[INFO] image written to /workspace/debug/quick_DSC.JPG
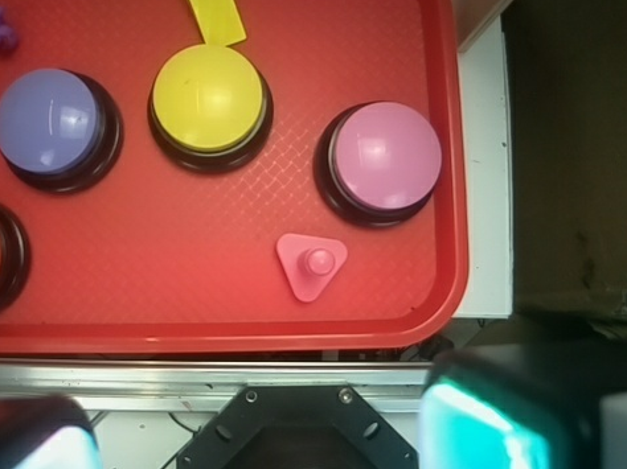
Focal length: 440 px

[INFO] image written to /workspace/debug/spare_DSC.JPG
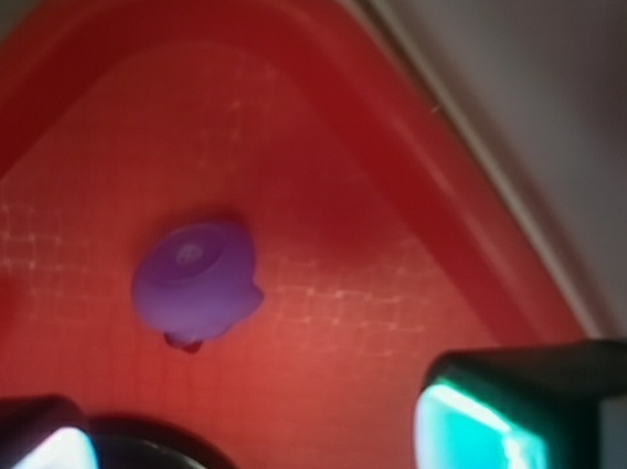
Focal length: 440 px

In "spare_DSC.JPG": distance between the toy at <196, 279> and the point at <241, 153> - 3.4 centimeters.
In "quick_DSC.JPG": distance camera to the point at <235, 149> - 27.8 centimeters.
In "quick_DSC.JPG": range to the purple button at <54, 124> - 25.4 centimeters.
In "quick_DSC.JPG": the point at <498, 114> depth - 33.2 centimeters.
